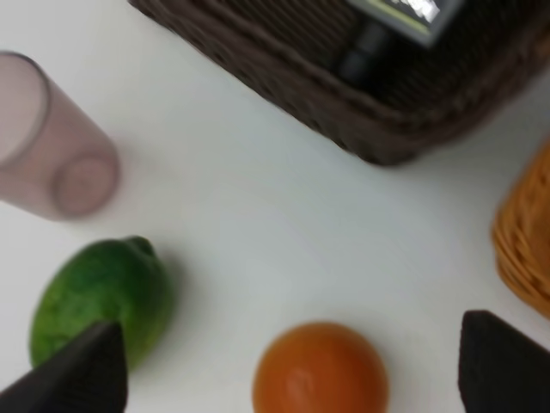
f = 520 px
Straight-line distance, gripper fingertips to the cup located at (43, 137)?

Around 20.4 cm.

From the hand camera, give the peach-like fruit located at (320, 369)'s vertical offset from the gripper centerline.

8.8 cm down.

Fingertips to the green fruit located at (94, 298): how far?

Around 16.9 cm.

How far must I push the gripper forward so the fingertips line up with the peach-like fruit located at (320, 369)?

Around 9.8 cm.

